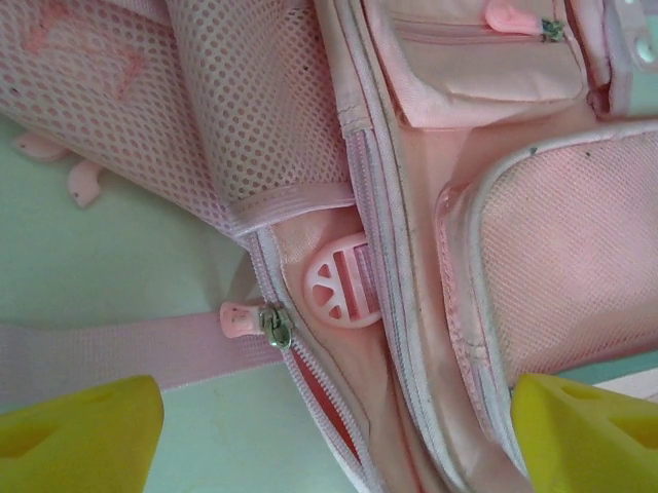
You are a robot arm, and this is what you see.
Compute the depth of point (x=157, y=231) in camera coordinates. approx. 0.149 m
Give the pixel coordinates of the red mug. I can't find the red mug in this picture.
